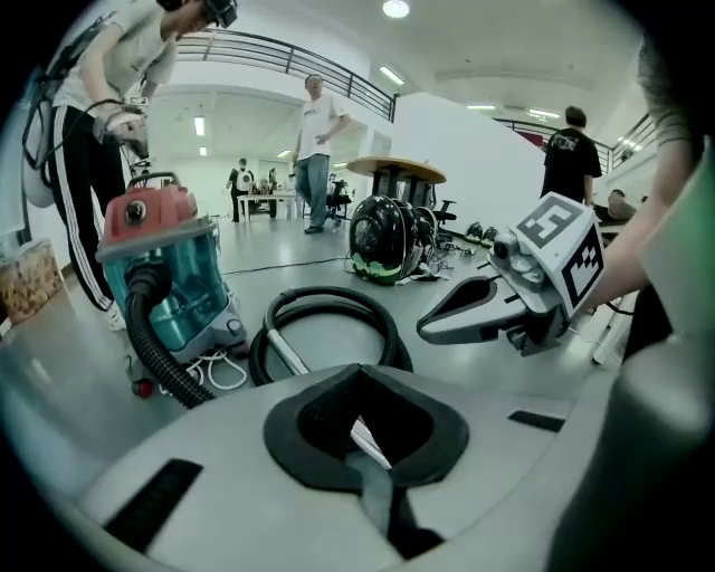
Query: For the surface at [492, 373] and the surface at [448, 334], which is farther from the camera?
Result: surface at [492, 373]
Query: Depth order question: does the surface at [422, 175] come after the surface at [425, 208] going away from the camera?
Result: Yes
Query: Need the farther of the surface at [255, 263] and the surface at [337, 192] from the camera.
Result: surface at [337, 192]
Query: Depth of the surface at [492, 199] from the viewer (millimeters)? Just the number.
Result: 2643
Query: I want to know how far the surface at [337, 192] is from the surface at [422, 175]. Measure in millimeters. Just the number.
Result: 1468
